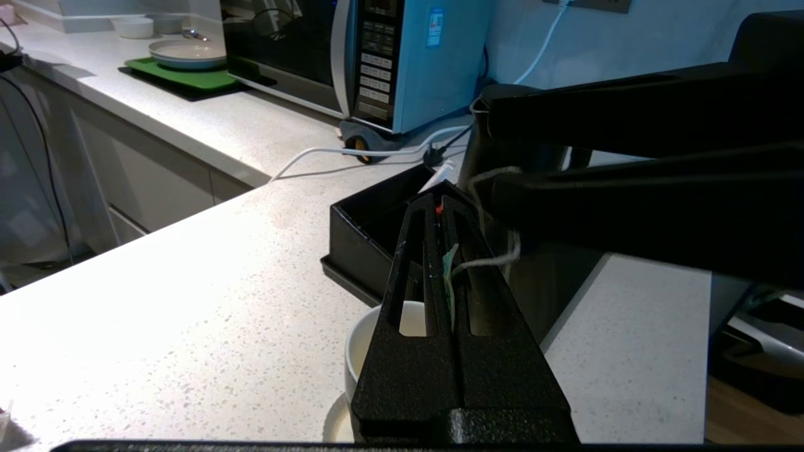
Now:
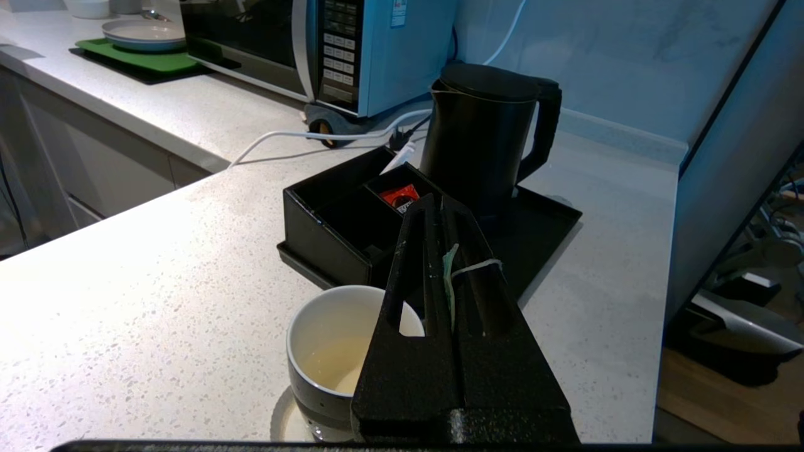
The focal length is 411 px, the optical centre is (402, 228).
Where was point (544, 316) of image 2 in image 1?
[584, 335]
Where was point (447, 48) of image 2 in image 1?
[478, 66]
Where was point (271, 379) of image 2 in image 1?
[319, 390]
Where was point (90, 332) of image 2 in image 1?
[148, 339]
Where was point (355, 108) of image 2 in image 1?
[390, 125]
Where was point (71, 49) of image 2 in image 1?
[120, 68]
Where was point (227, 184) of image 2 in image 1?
[268, 198]
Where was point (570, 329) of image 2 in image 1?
[611, 348]
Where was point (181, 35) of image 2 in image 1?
[221, 54]
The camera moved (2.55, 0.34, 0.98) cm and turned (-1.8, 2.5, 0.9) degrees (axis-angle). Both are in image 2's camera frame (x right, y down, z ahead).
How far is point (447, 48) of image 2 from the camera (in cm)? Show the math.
Match in image 1: (478, 66)
Lens distortion: small
With the camera's turn undone = (478, 66) rotated by (1.8, -2.5, -0.9) degrees = (458, 51)
Parallax in x = 458 − 447 = 11 px
Pixels from centre = 458 − 402 = 56 px
Depth = (focal length × move right − pixels from centre × move ahead) / parallax = (411 × 2.55 − 56 × 0.98) / 11 = (1048.05 − 54.88) / 11 = 993.17 / 11 = 90.3 cm
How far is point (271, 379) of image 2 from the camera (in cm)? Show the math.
Match in image 1: (319, 390)
Lens distortion: small
With the camera's turn undone = (319, 390) rotated by (1.8, -2.5, -0.9) degrees = (304, 378)
Parallax in x = 304 − 271 = 33 px
Pixels from centre = 304 − 402 = -98 px
Depth = (focal length × move right − pixels from centre × move ahead) / parallax = (411 × 2.55 − (-98) × 0.98) / 33 = (1048.05 − (-96.04)) / 33 = 1144.09 / 33 = 34.7 cm
